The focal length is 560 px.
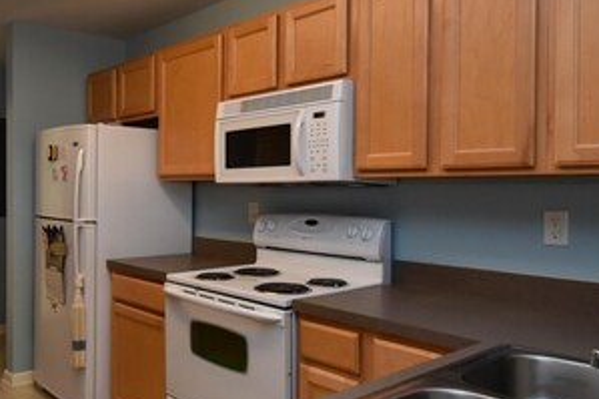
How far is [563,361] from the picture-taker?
153cm

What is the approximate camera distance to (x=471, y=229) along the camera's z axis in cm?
232

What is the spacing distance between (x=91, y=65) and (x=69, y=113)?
15.3 inches

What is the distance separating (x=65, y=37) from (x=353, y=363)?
2899 millimetres

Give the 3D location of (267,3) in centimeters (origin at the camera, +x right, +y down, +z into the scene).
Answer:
(-19, -104, 303)

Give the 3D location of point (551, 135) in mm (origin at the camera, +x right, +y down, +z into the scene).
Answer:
(702, -188, 1845)

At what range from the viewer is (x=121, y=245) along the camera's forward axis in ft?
9.88

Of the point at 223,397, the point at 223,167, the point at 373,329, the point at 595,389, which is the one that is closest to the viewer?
the point at 595,389

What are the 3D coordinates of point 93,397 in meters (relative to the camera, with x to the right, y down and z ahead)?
(-1.11, 1.07, 2.87)

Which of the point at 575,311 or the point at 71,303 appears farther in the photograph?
the point at 71,303

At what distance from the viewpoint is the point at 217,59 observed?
2756 millimetres

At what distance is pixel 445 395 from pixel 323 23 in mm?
1598

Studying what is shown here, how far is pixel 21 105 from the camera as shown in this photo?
3.30m

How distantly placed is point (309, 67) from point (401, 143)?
531mm

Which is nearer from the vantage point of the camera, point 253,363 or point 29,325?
point 253,363

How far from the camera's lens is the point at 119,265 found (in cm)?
286

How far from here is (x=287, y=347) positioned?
1.98 m

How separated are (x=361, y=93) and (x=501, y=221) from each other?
68 cm

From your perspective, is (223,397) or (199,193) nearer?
(223,397)

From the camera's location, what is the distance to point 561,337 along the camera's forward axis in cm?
167

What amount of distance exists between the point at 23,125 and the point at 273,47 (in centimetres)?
182

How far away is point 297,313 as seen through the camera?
6.56 ft

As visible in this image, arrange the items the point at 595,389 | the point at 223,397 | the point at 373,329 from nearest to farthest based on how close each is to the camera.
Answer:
the point at 595,389 → the point at 373,329 → the point at 223,397
